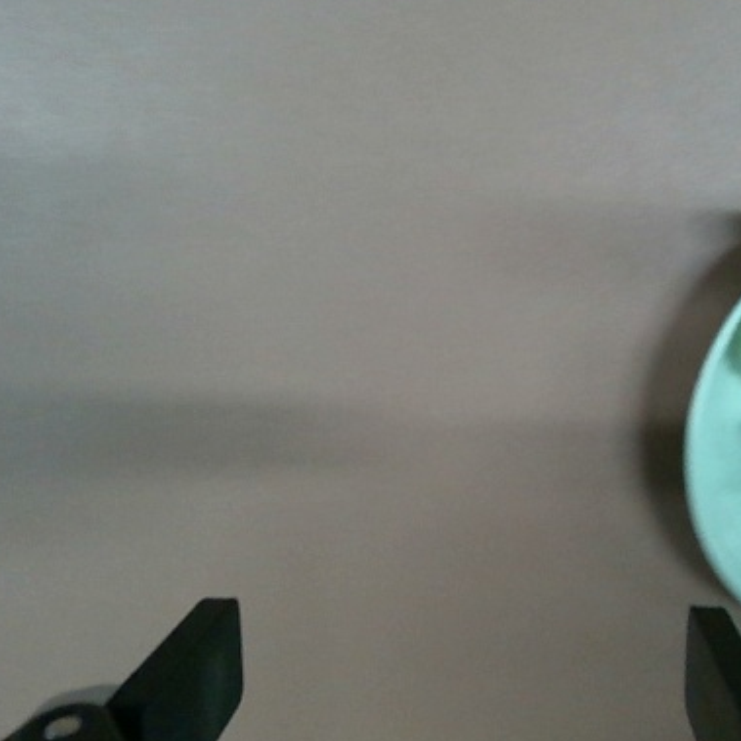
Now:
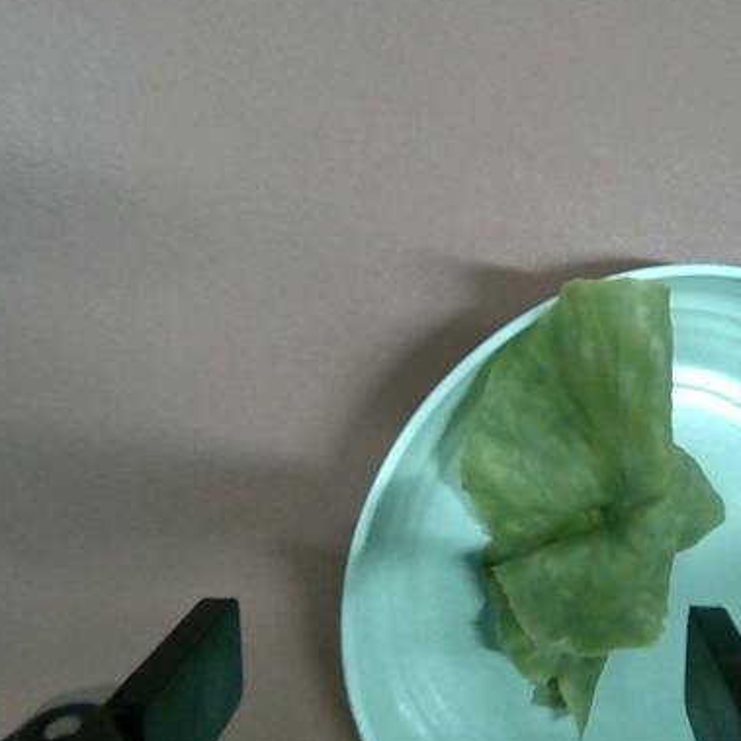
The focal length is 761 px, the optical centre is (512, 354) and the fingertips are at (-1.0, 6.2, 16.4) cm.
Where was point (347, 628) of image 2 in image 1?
[693, 481]
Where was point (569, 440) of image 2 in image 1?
out of view
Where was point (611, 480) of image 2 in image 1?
out of view
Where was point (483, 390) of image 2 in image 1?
out of view
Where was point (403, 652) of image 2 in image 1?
[718, 495]
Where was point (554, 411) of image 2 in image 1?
out of view
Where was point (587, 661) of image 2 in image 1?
out of view
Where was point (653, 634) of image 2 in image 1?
out of view
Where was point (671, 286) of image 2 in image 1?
out of view
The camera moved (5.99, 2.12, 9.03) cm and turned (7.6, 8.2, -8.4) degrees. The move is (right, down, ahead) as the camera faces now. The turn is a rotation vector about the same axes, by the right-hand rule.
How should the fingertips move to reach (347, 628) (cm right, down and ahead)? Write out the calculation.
In image 1: (693, 481)
Lens distortion: small
With the camera's turn undone = (693, 481) rotated by (-7.6, -8.2, 8.4) degrees = (557, 601)
Disparity in x = 557 - 347 = 210 px
Pixels from centre = 557 - 512 = 45 px
Depth = (focal length * move right - pixels from centre * move ahead) / disparity = (761 * 5.99 - 45 * 9.03) / 210 = (4558.39 - 406.35) / 210 = 4152.04 / 210 = 19.8 cm
Right of the camera = (x - centre x) * depth / focal length = (347 - 512) * 19.8 / 761 = -4.3 cm
Down from the camera = (y - centre y) * depth / focal length = (628 - 354) * 19.8 / 761 = 7.1 cm
Offset = (right, down, depth) - fingertips = (-4.3, 7.1, 19.8) - (-1.0, 6.2, 16.4) = (-3.3, 0.9, 3.4) cm
If I closed now, would that point be between the fingertips? no
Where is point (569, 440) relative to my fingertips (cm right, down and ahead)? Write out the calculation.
In image 1: out of view, so can't triangulate
Depth by eye ~ 20.1 cm
Right of the camera = (x - centre x) * depth / focal length = (569 - 512) * 20.1 / 761 = 1.5 cm
Down from the camera = (y - centre y) * depth / focal length = (440 - 354) * 20.1 / 761 = 2.3 cm
Offset = (right, down, depth) - fingertips = (1.5, 2.3, 20.1) - (-1.0, 6.2, 16.4) = (2.5, -3.9, 3.7) cm
If I closed now, would that point be between the fingertips? no
